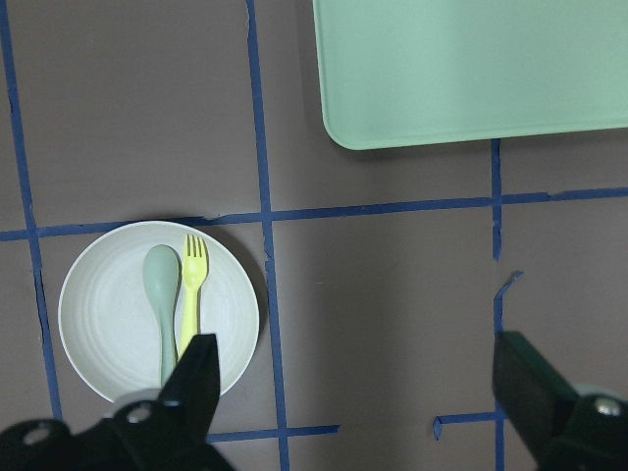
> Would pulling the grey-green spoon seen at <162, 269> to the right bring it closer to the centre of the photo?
yes
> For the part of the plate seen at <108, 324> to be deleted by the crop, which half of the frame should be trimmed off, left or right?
left
